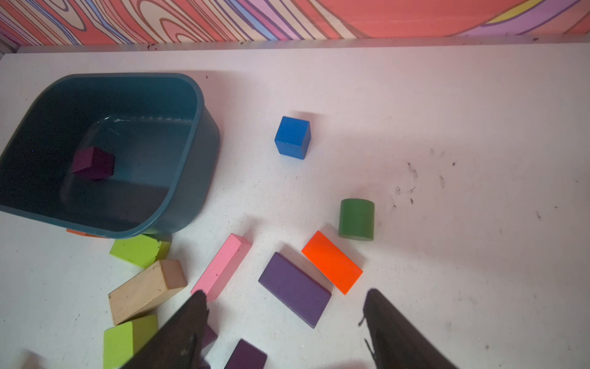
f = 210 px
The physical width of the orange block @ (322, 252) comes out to 2.5 cm.
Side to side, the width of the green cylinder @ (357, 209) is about 2.9 cm.
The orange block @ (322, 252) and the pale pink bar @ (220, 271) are 9.5 cm apart.
